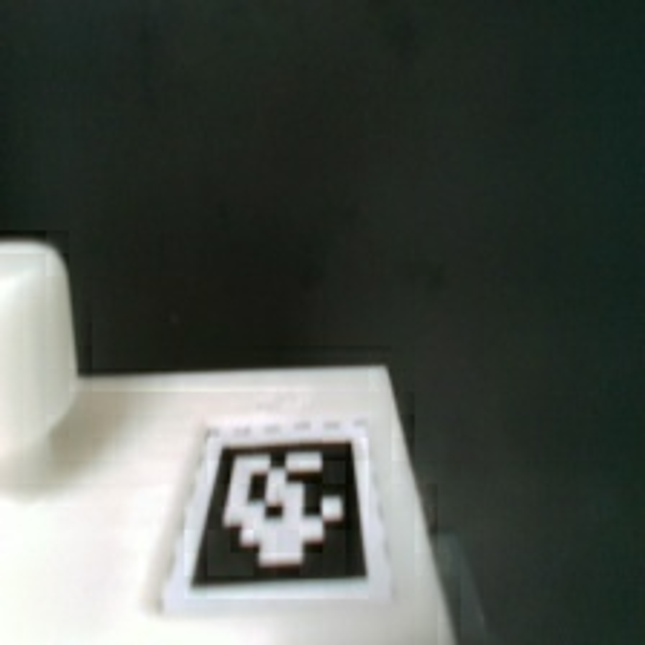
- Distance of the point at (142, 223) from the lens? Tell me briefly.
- The distance from the camera to the point at (142, 223) is 0.128m.
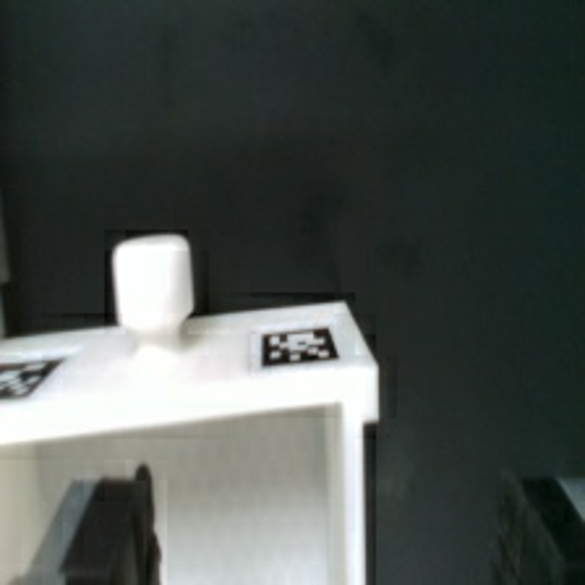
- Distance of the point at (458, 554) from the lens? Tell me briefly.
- The distance from the camera to the point at (458, 554) is 0.160m.
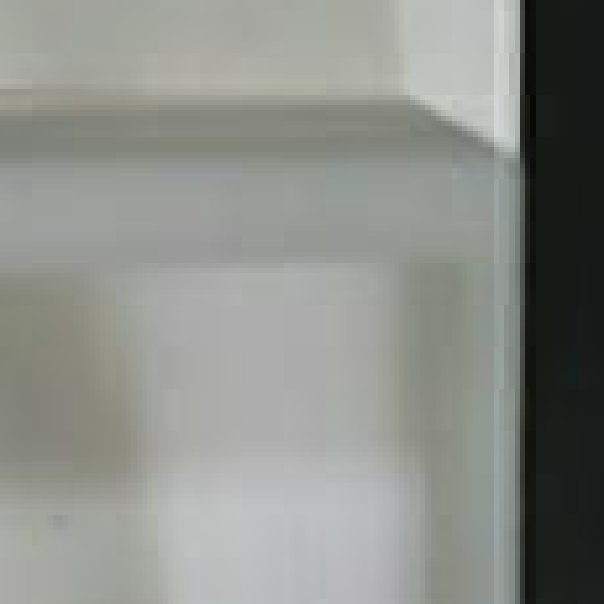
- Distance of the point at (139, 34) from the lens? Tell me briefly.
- The distance from the camera to the point at (139, 34) is 0.147m.
